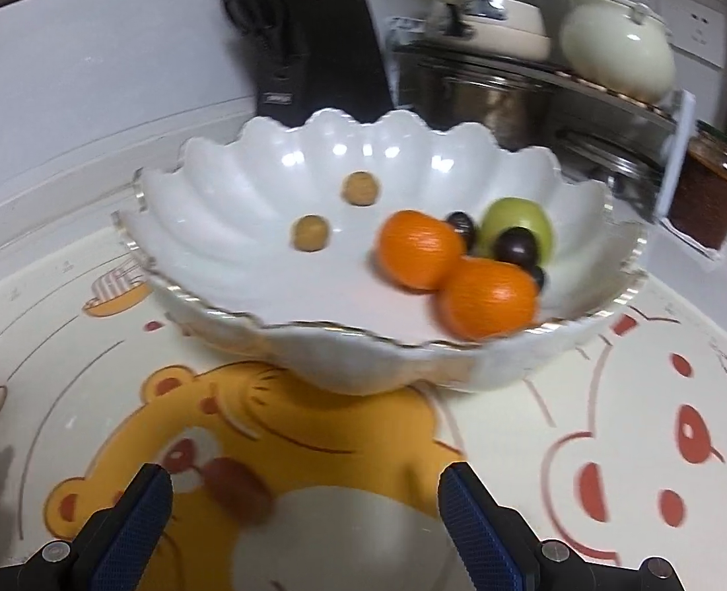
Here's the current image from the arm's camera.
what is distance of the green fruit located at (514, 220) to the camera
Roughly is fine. Roughly 221 millimetres
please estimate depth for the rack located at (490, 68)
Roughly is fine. Roughly 440 millimetres
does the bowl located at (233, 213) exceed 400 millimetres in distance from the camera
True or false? False
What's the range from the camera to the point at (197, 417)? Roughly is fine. Roughly 160 millimetres
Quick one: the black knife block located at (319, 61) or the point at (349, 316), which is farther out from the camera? The black knife block located at (319, 61)
